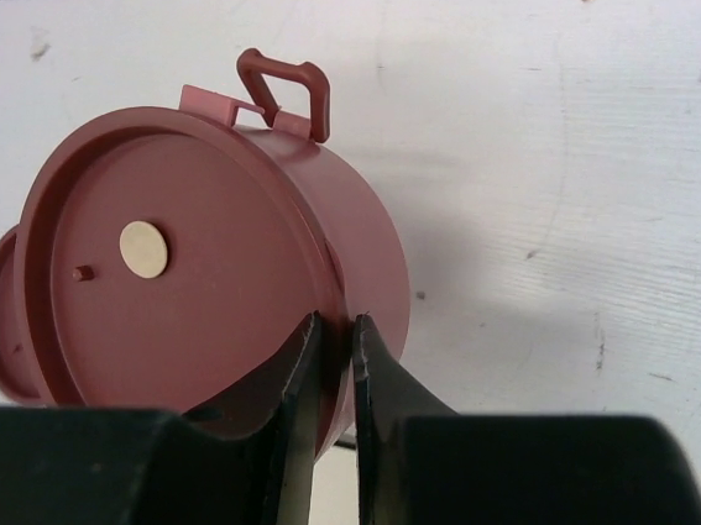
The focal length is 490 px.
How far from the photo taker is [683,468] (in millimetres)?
31

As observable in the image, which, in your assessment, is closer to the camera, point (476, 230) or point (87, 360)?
point (87, 360)

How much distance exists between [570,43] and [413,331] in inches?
8.00

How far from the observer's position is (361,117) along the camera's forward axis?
0.346m

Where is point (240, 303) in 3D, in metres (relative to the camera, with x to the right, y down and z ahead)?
(-0.036, 0.013, 0.160)

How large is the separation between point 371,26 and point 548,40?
122mm

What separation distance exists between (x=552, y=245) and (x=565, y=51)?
4.66 inches

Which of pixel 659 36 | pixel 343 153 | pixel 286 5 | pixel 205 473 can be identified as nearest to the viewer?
pixel 205 473

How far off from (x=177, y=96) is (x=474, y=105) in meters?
0.255

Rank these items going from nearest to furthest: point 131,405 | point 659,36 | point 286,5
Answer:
1. point 131,405
2. point 659,36
3. point 286,5

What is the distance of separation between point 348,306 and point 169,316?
2.81 inches

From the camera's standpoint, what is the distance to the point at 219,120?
0.150 meters

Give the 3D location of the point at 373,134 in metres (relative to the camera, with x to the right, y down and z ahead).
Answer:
(0.017, -0.090, 0.341)

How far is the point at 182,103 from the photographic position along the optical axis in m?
0.154

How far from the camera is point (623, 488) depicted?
0.030 metres

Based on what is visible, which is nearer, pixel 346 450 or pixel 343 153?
pixel 346 450

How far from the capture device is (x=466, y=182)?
0.312 metres

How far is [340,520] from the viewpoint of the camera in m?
0.322

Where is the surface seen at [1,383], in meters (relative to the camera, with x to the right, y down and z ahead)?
(-0.279, 0.097, 0.387)

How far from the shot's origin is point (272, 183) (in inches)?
5.54

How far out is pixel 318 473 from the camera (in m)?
0.330

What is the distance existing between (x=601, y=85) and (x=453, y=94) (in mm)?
89
